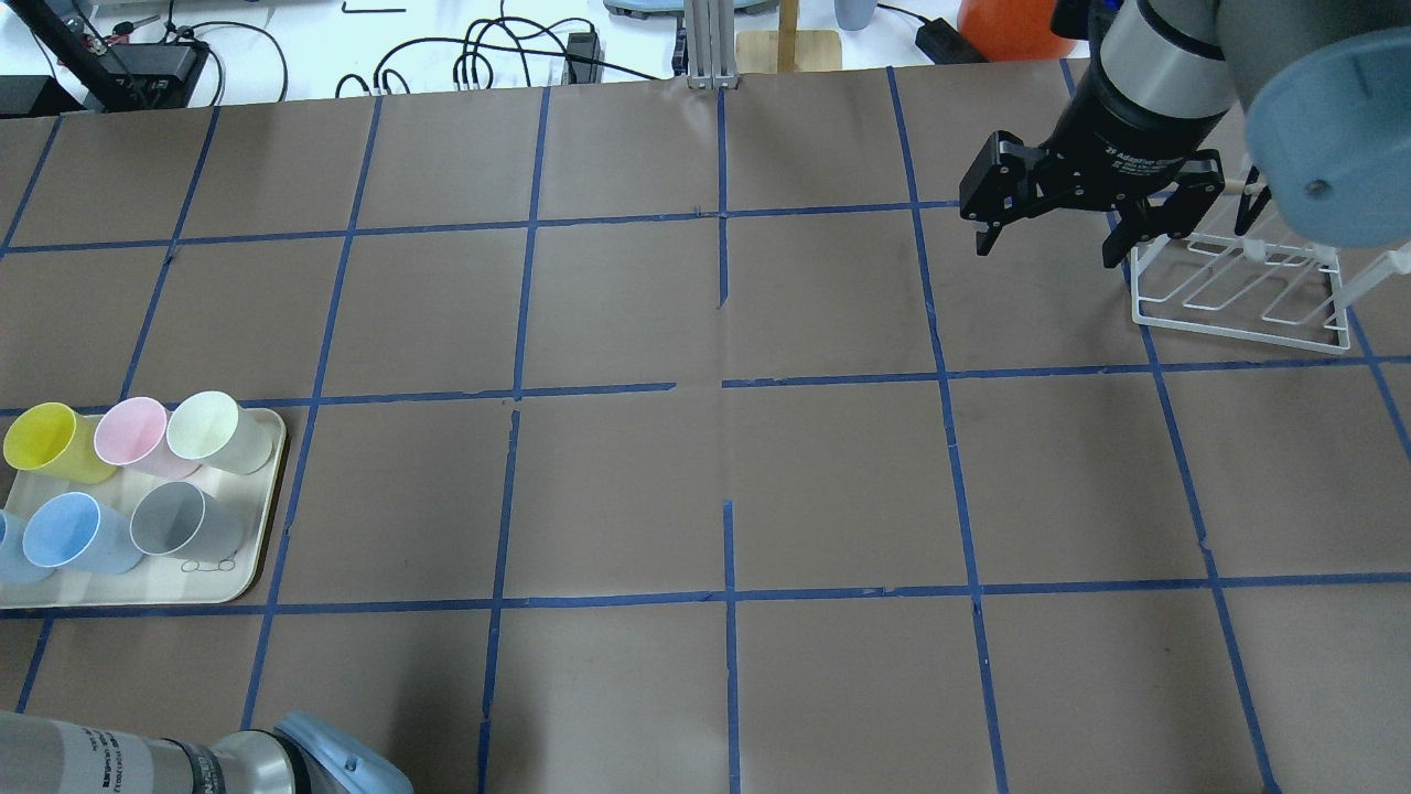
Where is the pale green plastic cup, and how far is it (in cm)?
(211, 427), 85.0 cm
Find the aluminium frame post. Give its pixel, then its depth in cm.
(711, 24), 97.1 cm
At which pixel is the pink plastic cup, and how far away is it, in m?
(132, 431), 0.850 m
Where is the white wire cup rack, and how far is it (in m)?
(1272, 292), 0.888 m
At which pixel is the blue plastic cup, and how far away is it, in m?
(67, 529), 0.803 m
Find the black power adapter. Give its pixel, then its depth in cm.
(941, 42), 115.6 cm
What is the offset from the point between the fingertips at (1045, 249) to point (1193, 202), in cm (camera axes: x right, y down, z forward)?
5.5, -1.3, -8.6
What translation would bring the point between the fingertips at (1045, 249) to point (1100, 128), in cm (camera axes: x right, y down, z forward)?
-3.4, -3.9, -14.6
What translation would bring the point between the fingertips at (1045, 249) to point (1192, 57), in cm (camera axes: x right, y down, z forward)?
-2.1, -5.1, -20.6
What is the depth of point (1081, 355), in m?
0.873
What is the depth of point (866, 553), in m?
0.796
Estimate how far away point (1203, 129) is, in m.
0.410
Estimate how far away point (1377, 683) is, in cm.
72.2
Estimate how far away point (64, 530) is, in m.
0.800
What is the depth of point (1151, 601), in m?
0.763
